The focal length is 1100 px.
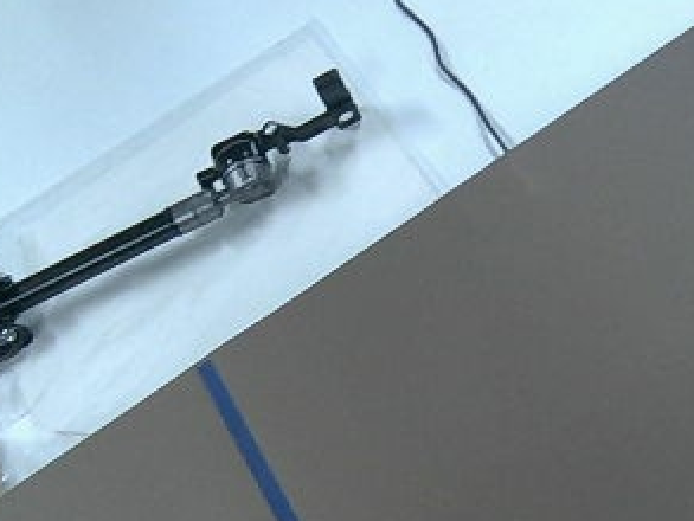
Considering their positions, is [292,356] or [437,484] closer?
[437,484]

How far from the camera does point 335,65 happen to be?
2.911 feet

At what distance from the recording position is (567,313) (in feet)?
1.89

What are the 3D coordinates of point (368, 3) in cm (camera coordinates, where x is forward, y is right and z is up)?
(91.2, 1.9, 20.4)

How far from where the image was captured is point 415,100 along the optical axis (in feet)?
2.75

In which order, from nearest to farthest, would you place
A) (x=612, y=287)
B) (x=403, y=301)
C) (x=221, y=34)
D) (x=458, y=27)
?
(x=612, y=287) < (x=403, y=301) < (x=458, y=27) < (x=221, y=34)

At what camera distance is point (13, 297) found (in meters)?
0.84

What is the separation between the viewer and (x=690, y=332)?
0.55 meters

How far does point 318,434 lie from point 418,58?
374 mm

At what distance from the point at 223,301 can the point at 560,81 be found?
0.29m

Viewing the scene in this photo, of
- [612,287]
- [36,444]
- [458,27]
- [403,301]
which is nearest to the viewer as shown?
[612,287]

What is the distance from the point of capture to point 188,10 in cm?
98.1

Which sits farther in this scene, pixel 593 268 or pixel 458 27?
pixel 458 27

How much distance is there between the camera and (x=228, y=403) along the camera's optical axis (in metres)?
0.62

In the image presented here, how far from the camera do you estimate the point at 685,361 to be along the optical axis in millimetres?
538

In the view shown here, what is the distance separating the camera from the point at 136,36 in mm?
984

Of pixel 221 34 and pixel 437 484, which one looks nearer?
pixel 437 484

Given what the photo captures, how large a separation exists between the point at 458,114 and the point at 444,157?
0.04 m

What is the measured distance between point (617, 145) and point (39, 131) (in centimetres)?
52.9

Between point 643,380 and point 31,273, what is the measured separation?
0.52 m

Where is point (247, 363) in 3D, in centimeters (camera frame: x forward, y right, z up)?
(62.9, -5.6, -5.8)

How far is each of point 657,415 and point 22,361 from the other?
49.5cm

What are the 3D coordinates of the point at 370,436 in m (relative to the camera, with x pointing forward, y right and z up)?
(0.577, 0.012, -0.093)
